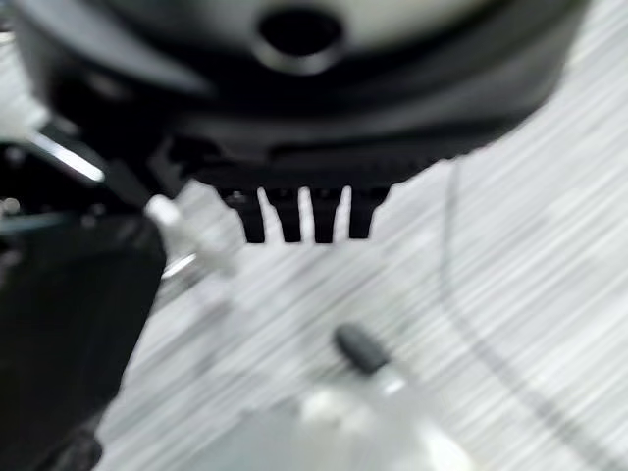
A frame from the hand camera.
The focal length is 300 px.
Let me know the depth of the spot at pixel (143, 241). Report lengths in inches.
4.0
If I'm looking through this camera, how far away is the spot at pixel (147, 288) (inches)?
4.5
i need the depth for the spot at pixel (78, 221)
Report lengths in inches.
3.3
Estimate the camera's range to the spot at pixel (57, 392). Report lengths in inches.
4.1
